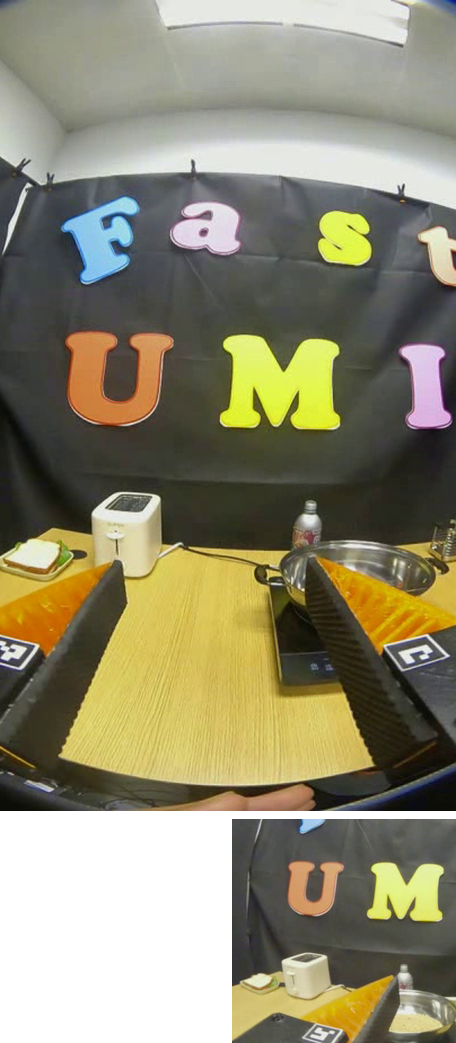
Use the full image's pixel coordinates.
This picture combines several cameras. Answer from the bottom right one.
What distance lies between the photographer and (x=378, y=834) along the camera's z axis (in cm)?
110.0

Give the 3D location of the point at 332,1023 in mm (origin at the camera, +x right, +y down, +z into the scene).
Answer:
(-12, 55, 113)

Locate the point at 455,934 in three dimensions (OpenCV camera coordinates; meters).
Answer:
(0.502, 0.029, 0.928)

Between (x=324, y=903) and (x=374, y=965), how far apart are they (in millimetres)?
436

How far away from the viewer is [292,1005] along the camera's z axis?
0.79m

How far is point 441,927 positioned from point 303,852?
896 mm

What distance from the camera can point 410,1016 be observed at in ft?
2.06

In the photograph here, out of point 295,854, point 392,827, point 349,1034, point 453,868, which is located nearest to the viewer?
point 349,1034

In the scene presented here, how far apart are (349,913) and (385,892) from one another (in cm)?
22.4

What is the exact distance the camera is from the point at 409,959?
1020 mm

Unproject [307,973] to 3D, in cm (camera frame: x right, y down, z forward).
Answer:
(-16.1, 19.2, 88.4)

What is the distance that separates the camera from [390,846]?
107.8 cm

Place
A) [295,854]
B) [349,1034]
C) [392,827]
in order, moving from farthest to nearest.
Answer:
[295,854], [392,827], [349,1034]

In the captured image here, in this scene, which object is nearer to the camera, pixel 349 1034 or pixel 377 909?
pixel 349 1034

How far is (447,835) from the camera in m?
0.95

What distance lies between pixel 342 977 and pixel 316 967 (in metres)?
0.24

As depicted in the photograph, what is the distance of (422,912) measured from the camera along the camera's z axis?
3.289ft

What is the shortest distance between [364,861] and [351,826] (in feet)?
0.87

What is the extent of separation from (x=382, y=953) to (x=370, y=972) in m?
0.13

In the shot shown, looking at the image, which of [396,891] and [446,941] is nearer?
[446,941]

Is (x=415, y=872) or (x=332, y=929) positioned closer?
(x=415, y=872)

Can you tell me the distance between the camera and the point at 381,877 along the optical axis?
1090 mm

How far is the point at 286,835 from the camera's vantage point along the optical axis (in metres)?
1.25
